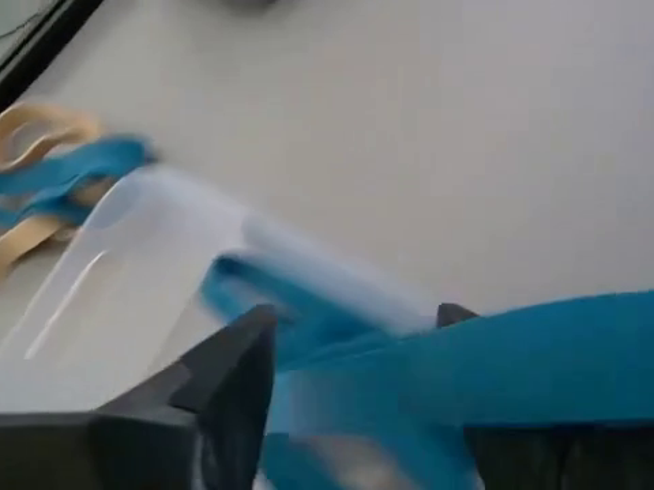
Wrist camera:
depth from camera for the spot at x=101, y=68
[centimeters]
~31.7 centimeters
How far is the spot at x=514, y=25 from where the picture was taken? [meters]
~0.257 meters
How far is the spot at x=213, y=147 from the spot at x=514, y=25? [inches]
~7.6 inches
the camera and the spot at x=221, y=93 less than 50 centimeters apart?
yep
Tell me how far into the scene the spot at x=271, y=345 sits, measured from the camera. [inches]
~3.8 inches
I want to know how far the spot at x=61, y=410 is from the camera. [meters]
~0.241 meters
